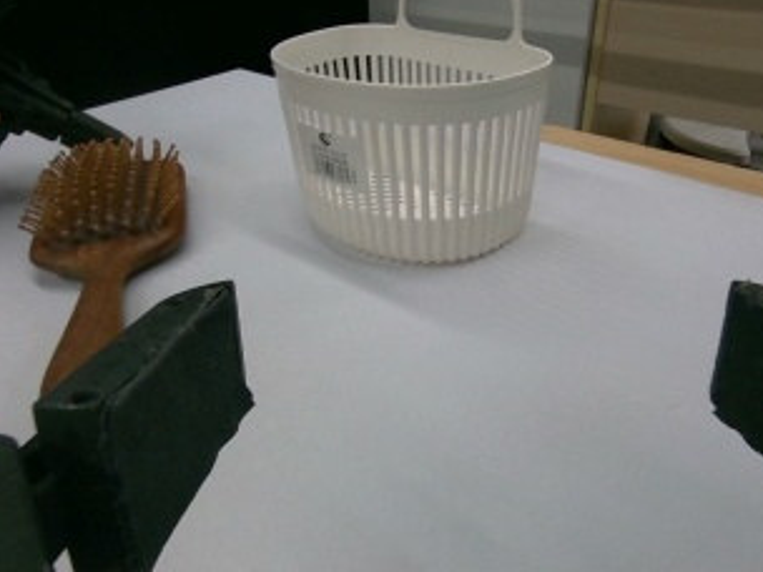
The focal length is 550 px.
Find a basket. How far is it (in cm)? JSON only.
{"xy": [412, 101], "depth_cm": 24.9}
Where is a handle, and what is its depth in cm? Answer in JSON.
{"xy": [515, 13], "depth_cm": 30.0}
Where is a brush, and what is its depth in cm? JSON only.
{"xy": [101, 219], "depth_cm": 31.2}
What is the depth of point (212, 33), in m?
1.211
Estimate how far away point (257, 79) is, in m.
0.637
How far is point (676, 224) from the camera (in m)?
0.340
